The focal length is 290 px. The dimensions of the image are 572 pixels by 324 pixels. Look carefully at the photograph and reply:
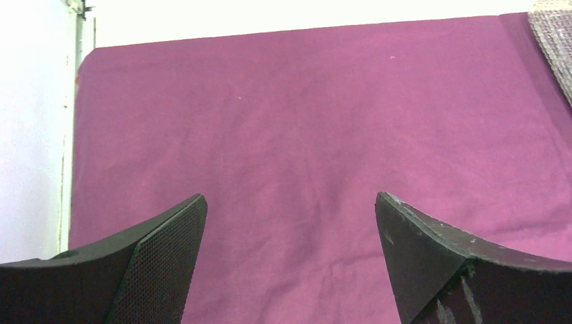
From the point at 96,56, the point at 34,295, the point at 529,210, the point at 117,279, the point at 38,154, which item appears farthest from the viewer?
the point at 96,56

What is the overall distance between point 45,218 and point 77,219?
0.035m

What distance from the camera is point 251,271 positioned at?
0.964 feet

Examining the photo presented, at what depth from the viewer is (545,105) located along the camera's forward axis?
15.16 inches

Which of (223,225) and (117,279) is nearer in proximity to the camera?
(117,279)

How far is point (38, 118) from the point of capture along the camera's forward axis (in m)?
0.312

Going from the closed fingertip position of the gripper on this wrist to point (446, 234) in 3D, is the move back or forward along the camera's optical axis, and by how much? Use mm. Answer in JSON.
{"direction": "back", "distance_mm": 59}

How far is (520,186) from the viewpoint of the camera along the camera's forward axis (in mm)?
346

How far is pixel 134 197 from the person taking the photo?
308 mm

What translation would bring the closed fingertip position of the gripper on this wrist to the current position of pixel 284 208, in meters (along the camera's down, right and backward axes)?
(0.031, -0.007, -0.167)

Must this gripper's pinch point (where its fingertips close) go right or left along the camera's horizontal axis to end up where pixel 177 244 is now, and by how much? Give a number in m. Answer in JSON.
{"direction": "left", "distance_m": 0.043}

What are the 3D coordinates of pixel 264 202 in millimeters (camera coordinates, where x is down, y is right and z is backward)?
(44, -28, -317)

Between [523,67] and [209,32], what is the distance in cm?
43.4

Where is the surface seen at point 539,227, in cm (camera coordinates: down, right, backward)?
(7.6, 28.6, -33.1)

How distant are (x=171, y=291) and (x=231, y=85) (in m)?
0.292

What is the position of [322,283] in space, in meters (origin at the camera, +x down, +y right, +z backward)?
(0.124, 0.032, -0.295)

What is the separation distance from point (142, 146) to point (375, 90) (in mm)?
288

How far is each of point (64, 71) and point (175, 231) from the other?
1.242ft

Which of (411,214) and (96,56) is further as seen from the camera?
(96,56)

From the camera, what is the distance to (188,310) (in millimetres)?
278

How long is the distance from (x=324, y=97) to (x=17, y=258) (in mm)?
349

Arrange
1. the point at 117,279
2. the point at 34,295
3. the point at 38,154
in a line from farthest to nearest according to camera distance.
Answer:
the point at 38,154
the point at 117,279
the point at 34,295

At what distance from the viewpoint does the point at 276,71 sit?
0.369 metres

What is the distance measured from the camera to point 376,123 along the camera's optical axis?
0.357 m

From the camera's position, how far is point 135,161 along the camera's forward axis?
0.320 metres

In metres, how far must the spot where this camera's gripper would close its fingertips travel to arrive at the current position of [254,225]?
0.170

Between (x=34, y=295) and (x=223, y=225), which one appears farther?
(x=223, y=225)
